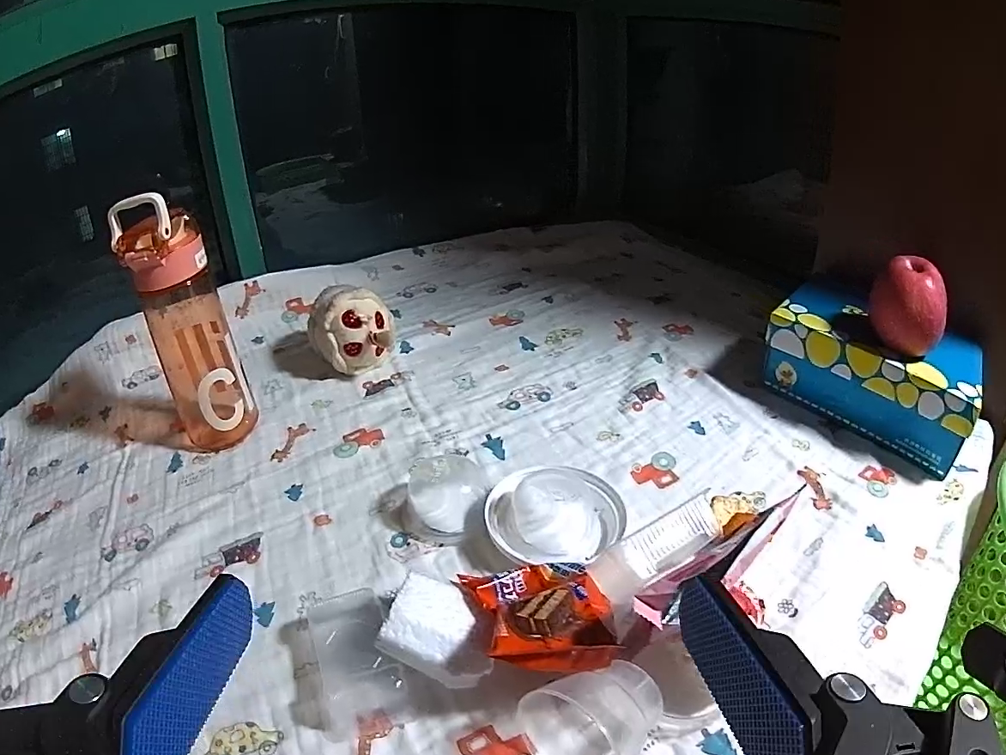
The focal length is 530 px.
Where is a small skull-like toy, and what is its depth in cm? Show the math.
Position in the image: (349, 319)
Edges: (318, 295), (383, 360)
Size in pixels = √((383 - 318)² + (360 - 295)²) = 92 px
Real size ≈ 9.3 cm
Distance from the camera = focal length × real size / size in pixels = 530 × 9.3 / 92 = 53.6 cm
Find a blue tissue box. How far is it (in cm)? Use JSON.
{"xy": [827, 359], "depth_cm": 38.1}
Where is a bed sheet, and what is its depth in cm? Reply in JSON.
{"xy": [592, 347], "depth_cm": 54.0}
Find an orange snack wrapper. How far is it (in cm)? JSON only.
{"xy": [549, 611], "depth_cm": 24.6}
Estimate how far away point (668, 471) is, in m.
0.388
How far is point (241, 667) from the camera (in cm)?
28.0
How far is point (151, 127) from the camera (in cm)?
46.3
